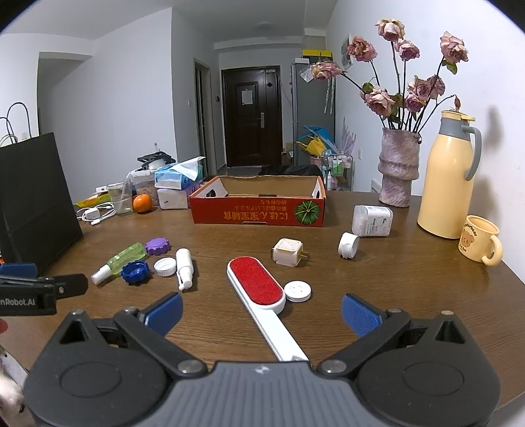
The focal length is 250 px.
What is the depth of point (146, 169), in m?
0.76
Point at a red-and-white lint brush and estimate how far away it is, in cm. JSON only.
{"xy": [257, 286], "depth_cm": 34.2}
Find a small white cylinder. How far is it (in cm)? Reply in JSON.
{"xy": [348, 245], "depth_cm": 42.6}
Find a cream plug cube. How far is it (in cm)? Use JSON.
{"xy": [288, 251], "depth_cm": 41.9}
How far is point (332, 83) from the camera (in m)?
2.63
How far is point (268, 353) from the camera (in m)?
0.27
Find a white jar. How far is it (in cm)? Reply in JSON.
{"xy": [372, 221], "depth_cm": 49.4}
